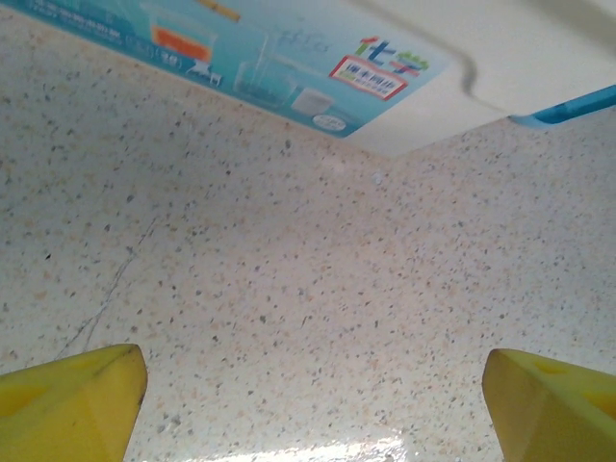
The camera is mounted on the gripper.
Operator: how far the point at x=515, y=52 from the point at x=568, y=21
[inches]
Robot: 0.7 inches
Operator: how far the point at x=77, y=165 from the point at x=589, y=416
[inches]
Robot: 8.6 inches
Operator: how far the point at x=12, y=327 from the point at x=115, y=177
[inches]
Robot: 3.3 inches
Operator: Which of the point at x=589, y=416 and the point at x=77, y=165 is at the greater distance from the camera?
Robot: the point at x=77, y=165
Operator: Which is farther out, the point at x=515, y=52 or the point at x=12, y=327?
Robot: the point at x=12, y=327
